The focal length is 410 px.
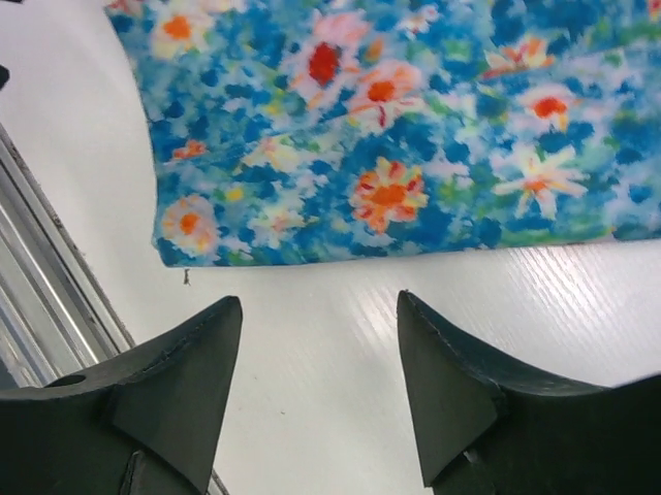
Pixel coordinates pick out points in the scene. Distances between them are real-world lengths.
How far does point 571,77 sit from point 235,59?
18.0cm

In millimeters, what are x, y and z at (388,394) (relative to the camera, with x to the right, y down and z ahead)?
(34, 88, 249)

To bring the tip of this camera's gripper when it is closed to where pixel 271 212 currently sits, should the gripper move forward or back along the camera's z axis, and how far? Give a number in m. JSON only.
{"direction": "forward", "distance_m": 0.090}

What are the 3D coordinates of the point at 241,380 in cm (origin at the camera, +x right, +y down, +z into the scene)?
(-6.3, 8.9, 28.0)

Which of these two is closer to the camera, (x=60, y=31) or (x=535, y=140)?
(x=535, y=140)

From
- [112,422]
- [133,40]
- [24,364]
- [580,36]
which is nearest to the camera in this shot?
[112,422]

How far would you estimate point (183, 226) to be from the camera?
0.823 ft

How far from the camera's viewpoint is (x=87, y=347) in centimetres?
32.1

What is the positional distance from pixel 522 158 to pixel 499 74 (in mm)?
44

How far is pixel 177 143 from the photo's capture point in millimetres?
255

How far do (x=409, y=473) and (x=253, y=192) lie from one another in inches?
7.81

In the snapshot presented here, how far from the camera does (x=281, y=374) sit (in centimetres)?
27.0

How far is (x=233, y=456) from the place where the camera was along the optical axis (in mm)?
292

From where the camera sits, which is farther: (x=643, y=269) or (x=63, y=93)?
(x=63, y=93)

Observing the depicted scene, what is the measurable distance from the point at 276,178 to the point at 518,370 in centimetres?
18.5

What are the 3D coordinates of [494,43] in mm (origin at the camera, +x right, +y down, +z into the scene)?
(80, -103, 201)

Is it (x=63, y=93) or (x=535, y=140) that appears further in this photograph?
(x=63, y=93)

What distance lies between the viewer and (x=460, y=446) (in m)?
0.077

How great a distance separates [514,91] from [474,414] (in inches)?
7.21

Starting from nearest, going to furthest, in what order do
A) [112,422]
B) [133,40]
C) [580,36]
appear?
[112,422] → [580,36] → [133,40]

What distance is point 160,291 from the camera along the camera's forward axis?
29.0 centimetres

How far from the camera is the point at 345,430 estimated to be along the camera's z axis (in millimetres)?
262

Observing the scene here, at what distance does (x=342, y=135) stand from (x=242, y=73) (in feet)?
0.238

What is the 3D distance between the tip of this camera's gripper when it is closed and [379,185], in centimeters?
9.4

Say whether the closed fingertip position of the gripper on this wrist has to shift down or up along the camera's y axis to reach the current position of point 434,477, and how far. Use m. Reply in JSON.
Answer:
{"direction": "down", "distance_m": 0.036}

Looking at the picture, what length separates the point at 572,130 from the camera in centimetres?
19.5

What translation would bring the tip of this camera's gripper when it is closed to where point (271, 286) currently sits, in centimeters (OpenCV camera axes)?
(-3.4, 0.4, 11.3)
